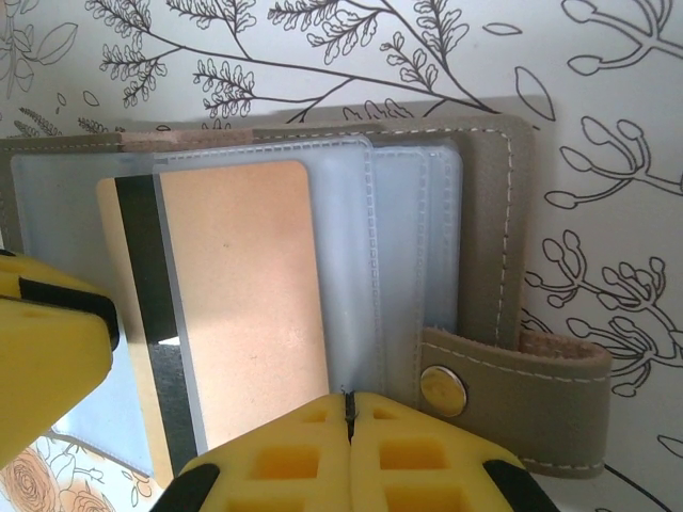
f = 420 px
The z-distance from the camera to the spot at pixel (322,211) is 8 cm.
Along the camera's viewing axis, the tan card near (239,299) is 9 cm out.
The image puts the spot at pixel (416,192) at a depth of 8 cm.
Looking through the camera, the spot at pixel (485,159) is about 7 cm away.
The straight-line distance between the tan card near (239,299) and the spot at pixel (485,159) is 6 cm.
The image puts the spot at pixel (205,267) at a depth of 9 cm.
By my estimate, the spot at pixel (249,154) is 9 cm from the camera.
